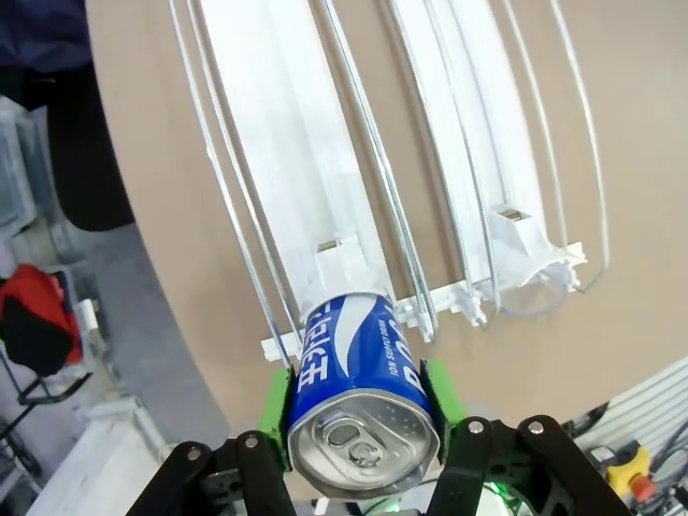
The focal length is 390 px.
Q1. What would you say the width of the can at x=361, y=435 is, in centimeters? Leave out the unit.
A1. 4.5

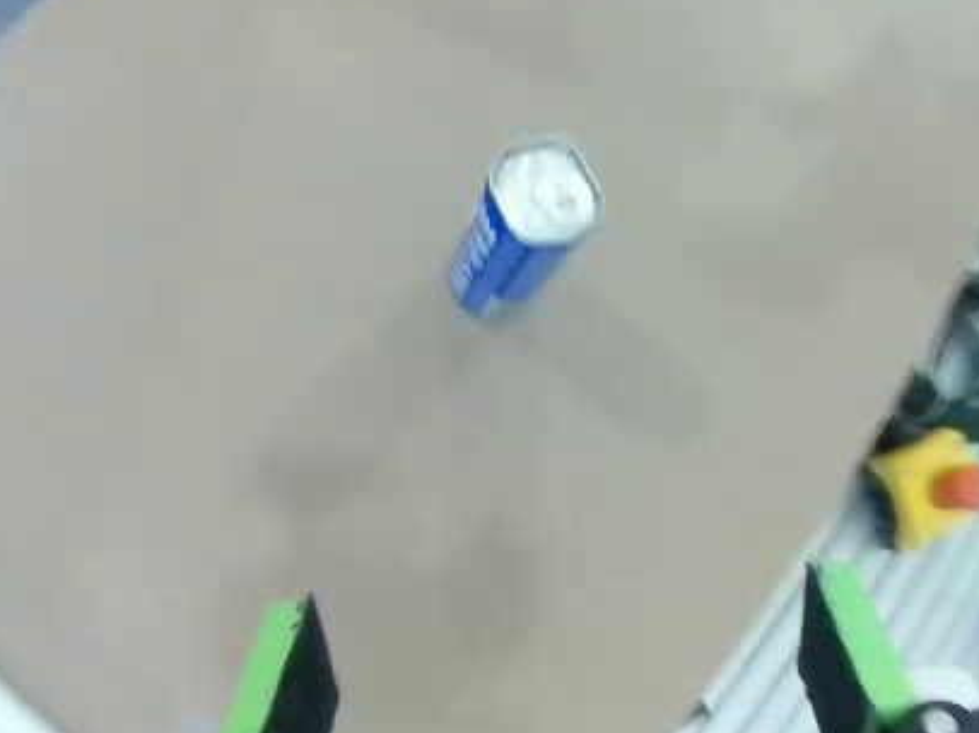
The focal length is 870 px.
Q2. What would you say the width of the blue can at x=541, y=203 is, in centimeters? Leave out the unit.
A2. 4.6

